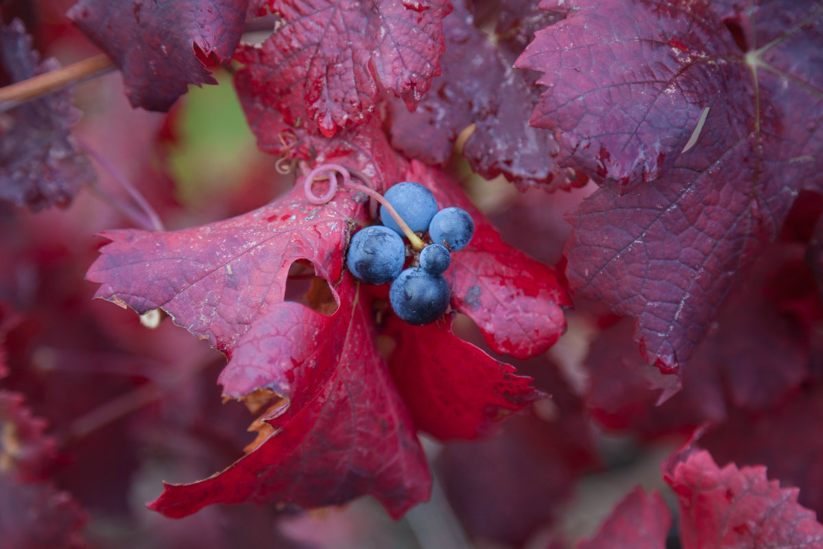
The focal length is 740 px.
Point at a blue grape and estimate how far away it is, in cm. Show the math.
Pixel: (376, 255)
Endpoints: (349, 269), (402, 240)
Apparent size = sqrt((402 - 349)^2 + (269 - 240)^2) = 60 px
Physical size: about 1.2 cm
Distance = focal length * physical size / apparent size = 740 * 1.2 / 60 = 14.8 cm
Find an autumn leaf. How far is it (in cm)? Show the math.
Pixel: (321, 346)
Endpoints: (97, 260), (518, 408)
Apparent size = sqrt((518 - 97)^2 + (408 - 260)^2) = 446 px
Physical size: about 9.4 cm
Distance = focal length * physical size / apparent size = 740 * 9.4 / 446 = 15.6 cm
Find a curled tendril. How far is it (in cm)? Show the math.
Pixel: (350, 184)
Endpoints: (303, 165), (424, 243)
Apparent size = sqrt((424 - 303)^2 + (243 - 165)^2) = 144 px
Physical size: about 3.1 cm
Distance = focal length * physical size / apparent size = 740 * 3.1 / 144 = 15.9 cm
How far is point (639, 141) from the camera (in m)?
0.15
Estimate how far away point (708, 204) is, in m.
0.16
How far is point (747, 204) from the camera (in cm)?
16.8
